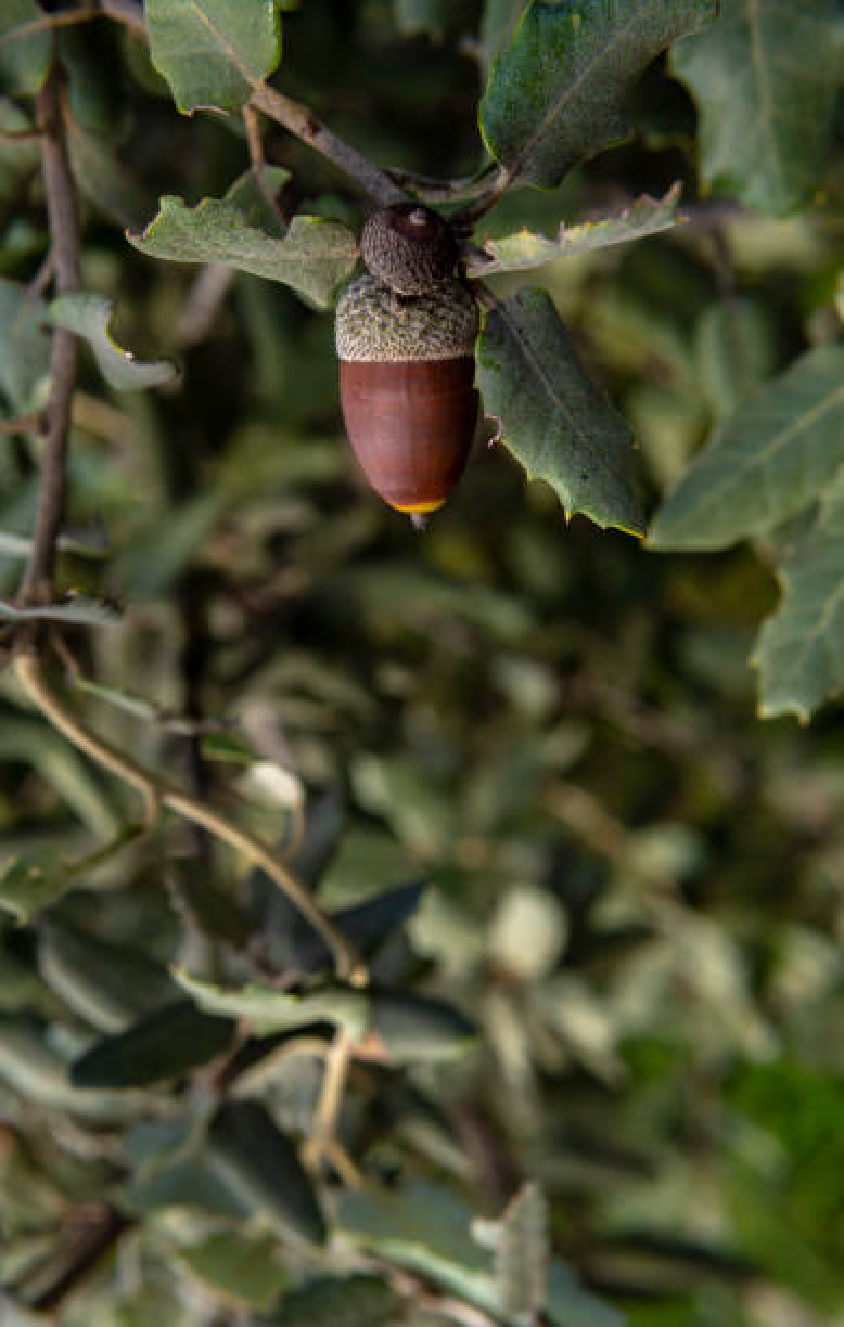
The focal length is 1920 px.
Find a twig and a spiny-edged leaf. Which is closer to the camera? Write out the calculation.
Twig: at (59, 341), depth ≈ 24.7 cm
Spiny-edged leaf: at (554, 410), depth ≈ 21.2 cm
Depths: 21.2 < 24.7
Answer: spiny-edged leaf
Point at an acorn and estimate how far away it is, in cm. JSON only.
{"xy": [408, 361], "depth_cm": 21.3}
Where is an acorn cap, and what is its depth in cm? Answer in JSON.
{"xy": [404, 324], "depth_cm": 21.1}
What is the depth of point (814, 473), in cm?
29.9
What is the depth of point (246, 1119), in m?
0.295
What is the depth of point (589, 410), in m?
0.213
